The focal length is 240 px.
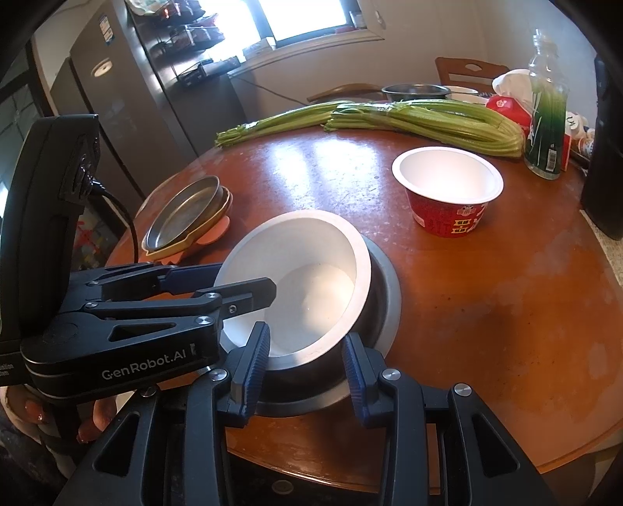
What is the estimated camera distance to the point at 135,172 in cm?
97.8

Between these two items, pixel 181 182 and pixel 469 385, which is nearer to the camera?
pixel 469 385

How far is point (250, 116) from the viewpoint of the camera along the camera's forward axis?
4.269ft

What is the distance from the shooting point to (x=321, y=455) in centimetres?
11.7

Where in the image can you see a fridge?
(117, 117)

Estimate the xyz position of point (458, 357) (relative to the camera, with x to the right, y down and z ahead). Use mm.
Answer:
(103, 62, 132)

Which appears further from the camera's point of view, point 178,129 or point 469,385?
point 178,129

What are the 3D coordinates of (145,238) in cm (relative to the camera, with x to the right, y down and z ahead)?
(-23.8, -4.2, 29.5)

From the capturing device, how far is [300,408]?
4.16 inches

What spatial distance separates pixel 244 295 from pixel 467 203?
0.553 feet

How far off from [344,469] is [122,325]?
0.143 metres

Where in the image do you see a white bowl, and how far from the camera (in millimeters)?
[312, 280], 175 millimeters

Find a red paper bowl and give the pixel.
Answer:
[448,195]

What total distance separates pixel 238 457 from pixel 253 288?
127 mm

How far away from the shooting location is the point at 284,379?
0.110 m

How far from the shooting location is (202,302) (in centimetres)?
10.0

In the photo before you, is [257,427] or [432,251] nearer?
[257,427]

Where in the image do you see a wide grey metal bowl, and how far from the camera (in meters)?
[389,288], 0.130 meters

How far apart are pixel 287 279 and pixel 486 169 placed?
0.218 m

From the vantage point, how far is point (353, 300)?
0.383ft

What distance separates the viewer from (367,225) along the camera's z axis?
0.240 m
